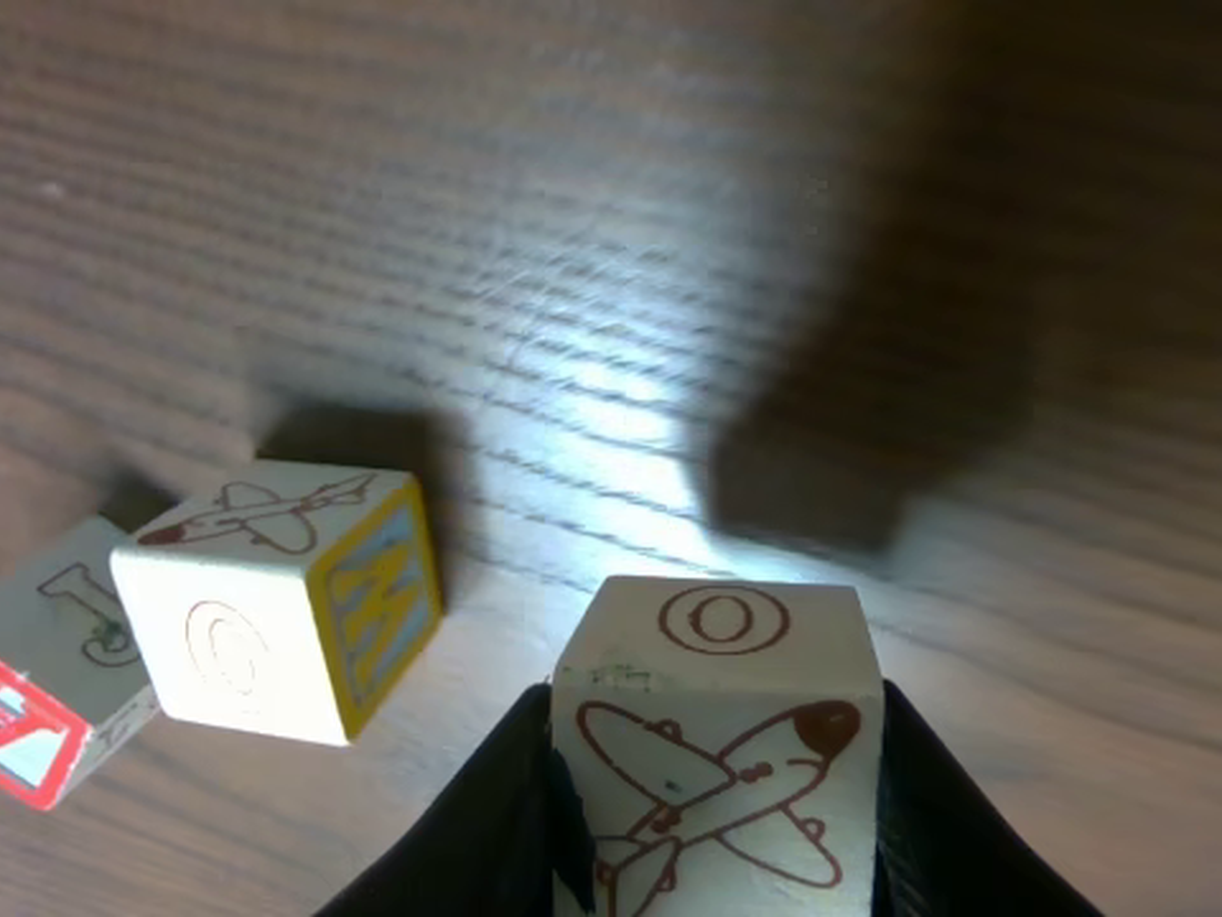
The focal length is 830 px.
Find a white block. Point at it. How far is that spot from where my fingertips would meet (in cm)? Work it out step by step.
Where the fingertips would meet: pixel (698, 758), depth ≈ 9.5 cm
White block: pixel (276, 576), depth ≈ 10.7 cm
Forward = object depth − fingertip depth = 10.7 − 9.5 = 1.2 cm
Right of the fingertips ≈ -5.5 cm
Down from the fingertips ≈ -1.9 cm
Distance = √(forward² + right² + down²) = √(1.2² + (-5.5)² + (-1.9)²) = 5.9 cm
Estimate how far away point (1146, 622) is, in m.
0.115
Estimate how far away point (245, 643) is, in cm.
11.2
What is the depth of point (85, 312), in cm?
13.1
